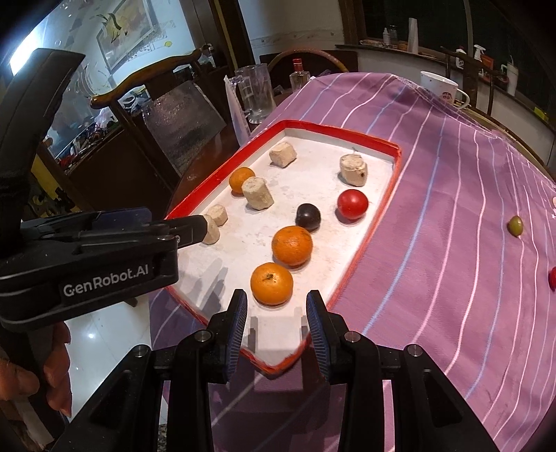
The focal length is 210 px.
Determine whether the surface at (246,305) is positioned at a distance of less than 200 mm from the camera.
yes
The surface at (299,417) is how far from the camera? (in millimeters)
119
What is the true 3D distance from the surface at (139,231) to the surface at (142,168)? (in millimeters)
1028
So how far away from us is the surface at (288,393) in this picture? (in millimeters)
133
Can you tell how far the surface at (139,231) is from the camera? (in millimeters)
78
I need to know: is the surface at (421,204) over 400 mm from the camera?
no
